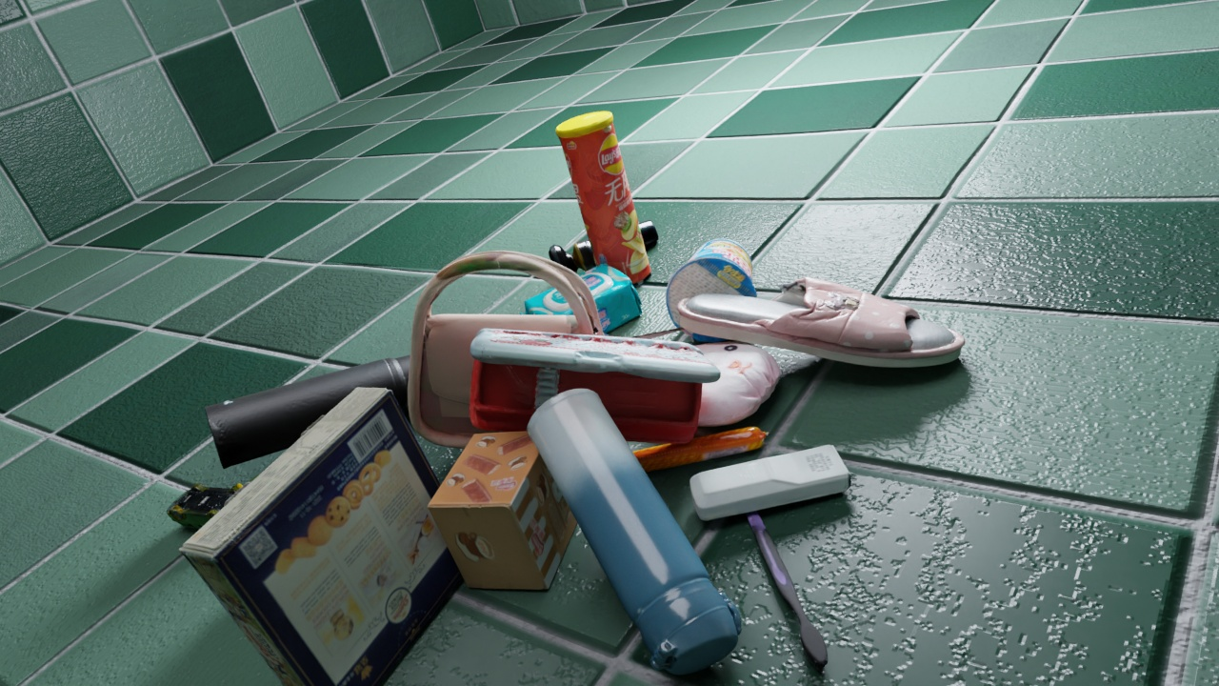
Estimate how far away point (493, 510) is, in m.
0.684
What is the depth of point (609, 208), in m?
1.058
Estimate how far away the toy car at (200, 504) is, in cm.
90.5
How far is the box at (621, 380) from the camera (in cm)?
72.7
